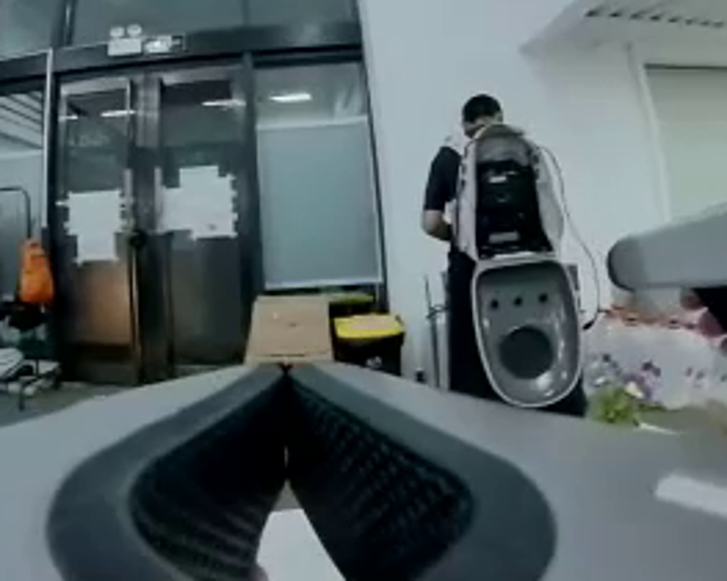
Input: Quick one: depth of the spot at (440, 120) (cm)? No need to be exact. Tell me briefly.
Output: Around 279 centimeters.
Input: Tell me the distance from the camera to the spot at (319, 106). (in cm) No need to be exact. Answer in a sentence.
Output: I'd say 293 centimeters.
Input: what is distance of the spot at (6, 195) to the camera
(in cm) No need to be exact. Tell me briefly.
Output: 236 centimeters.
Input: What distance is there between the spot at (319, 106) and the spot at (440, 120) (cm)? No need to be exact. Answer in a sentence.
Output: The distance is about 92 centimeters.
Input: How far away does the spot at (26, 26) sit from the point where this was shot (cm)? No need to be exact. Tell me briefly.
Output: Somewhere near 242 centimeters.
